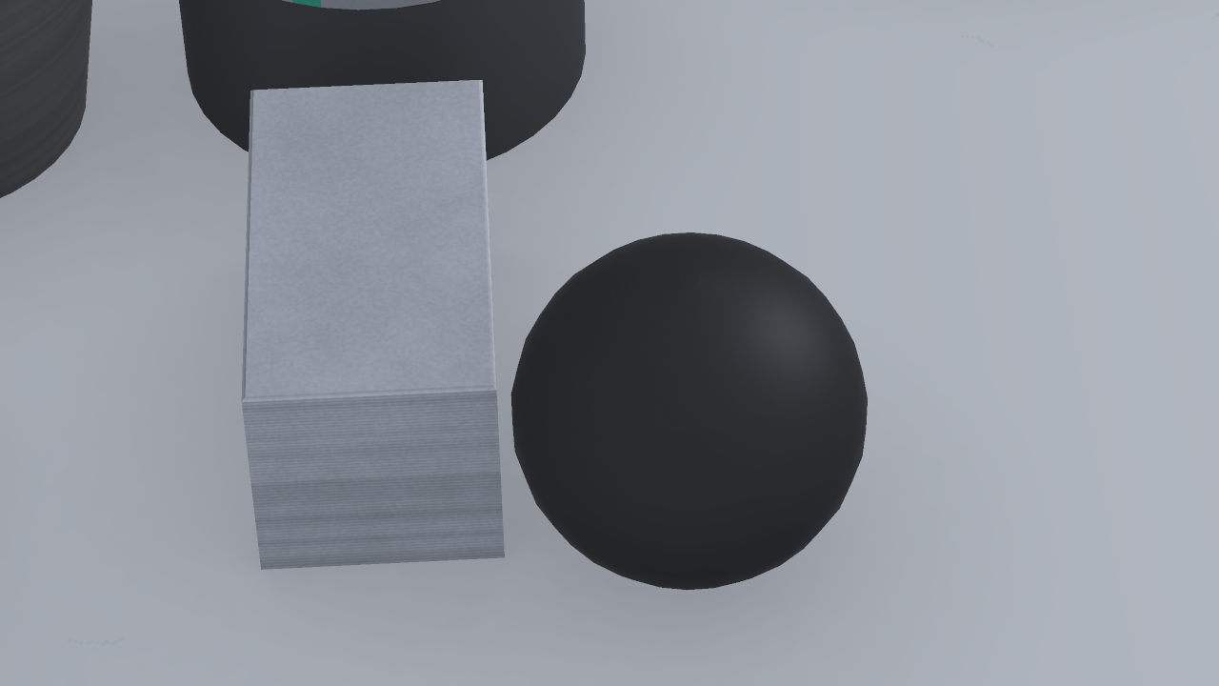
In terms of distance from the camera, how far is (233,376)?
2.032ft

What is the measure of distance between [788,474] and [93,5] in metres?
0.213

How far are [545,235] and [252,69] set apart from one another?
6.1 cm

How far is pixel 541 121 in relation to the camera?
665mm

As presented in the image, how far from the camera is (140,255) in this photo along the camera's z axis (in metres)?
0.642

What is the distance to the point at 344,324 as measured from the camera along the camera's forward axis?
0.571 metres

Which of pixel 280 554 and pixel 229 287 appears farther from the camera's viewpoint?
pixel 229 287

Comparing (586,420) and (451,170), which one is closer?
(586,420)

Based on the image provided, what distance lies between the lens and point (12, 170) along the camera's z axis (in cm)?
65.1

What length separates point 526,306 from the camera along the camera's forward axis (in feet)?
2.071

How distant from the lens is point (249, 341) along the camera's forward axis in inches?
22.37

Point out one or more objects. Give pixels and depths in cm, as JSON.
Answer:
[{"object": "block", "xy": [370, 327], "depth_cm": 57.0}]

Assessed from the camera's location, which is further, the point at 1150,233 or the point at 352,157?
the point at 1150,233

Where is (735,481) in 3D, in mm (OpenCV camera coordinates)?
(19, 21, 545)

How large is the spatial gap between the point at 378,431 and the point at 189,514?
4.7cm

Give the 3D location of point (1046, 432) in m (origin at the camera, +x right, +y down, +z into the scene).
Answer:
(0.074, 0.015, 0.607)

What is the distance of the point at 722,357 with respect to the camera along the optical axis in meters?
0.544
